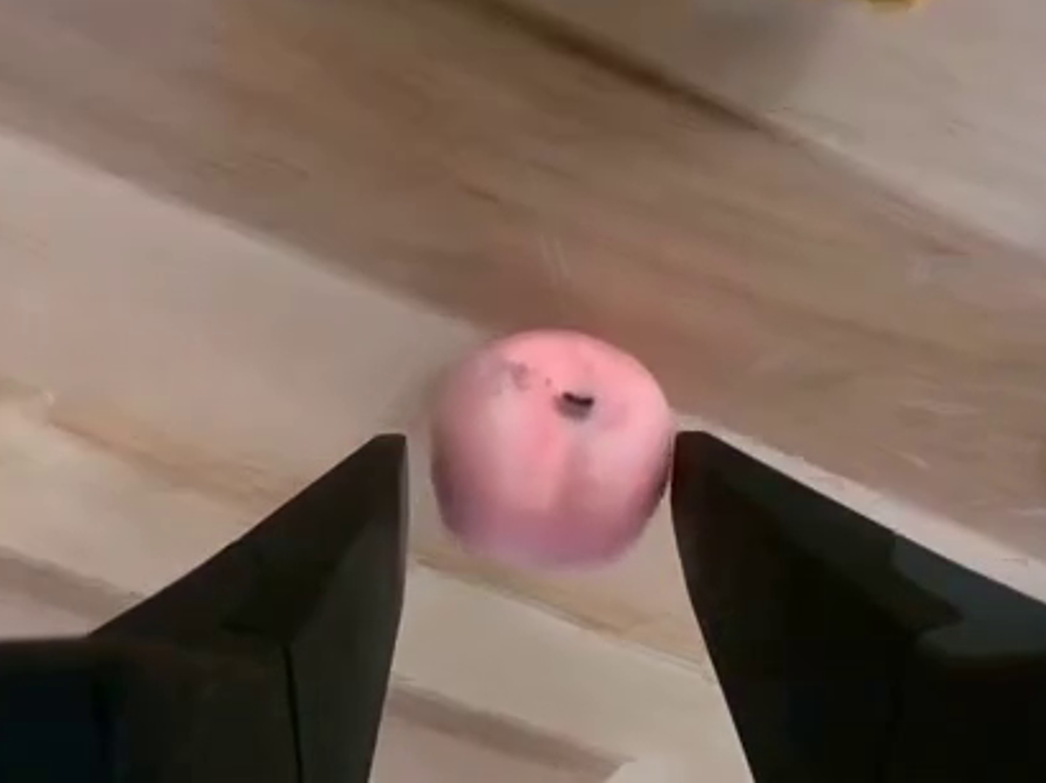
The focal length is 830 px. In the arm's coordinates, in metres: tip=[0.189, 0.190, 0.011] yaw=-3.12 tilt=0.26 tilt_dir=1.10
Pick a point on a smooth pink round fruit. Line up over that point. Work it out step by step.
Smooth pink round fruit: pixel (552, 450)
Where the gripper would land: (553, 467)
Error right in the picture ≈ -0.001 m
Error up in the picture ≈ 0.012 m
Picture right, in the arm's axes = (cos(yaw), sin(yaw)) = (cos(-3.12), sin(-3.12)) = (-1.000, -0.022)
Picture up, in the arm's axes = (-sin(yaw), cos(yaw)) = (0.022, -1.000)
Move = error right × picture right + error up × picture up = -0.001 × (-1.000, -0.022) + 0.012 × (0.022, -1.000) = (0.001, -0.012) m
Target = tip + move = (0.189, 0.190) + (0.001, -0.012) = (0.190, 0.178) m
Length of the move = √(0.001² + (-0.012)²) = 0.012 m
Already lined up (within 0.02 m)? 0.012 < 0.02, so yes
